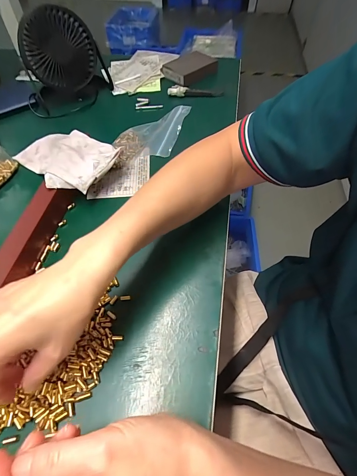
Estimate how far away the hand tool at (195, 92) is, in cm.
53.6
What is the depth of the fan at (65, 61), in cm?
51.0
